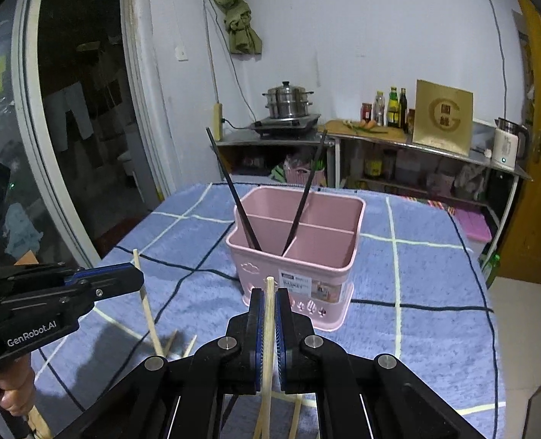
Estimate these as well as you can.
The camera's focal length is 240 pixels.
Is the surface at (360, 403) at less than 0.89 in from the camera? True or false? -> False.
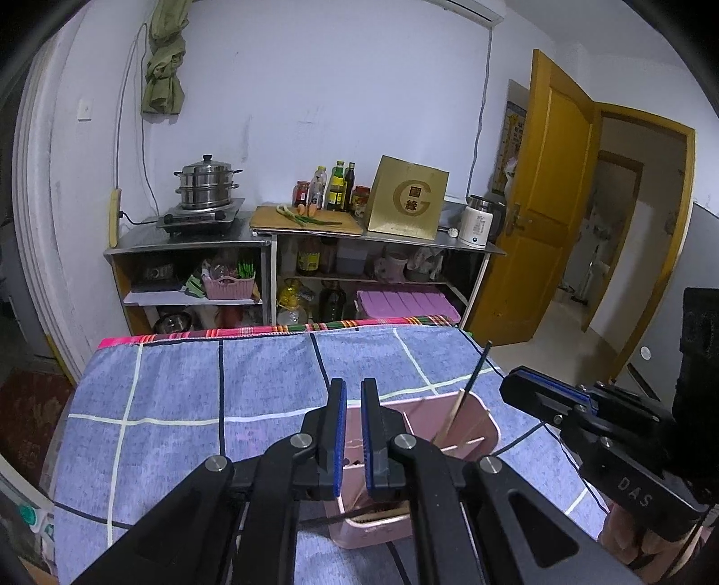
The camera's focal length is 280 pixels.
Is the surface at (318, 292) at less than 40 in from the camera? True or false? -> False.
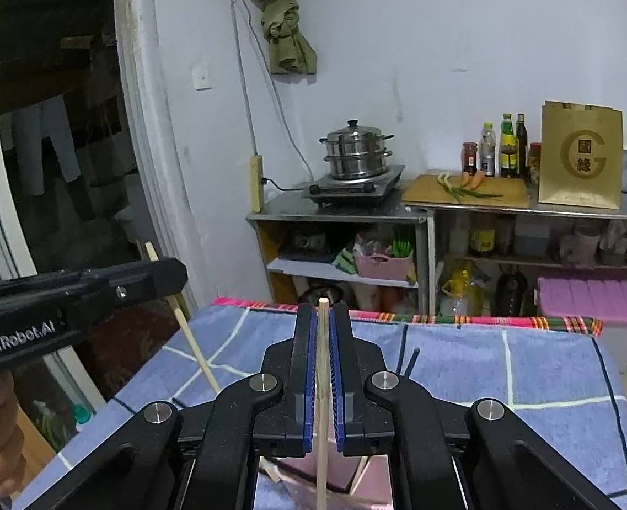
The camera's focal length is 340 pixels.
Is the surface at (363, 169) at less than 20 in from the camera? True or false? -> False.
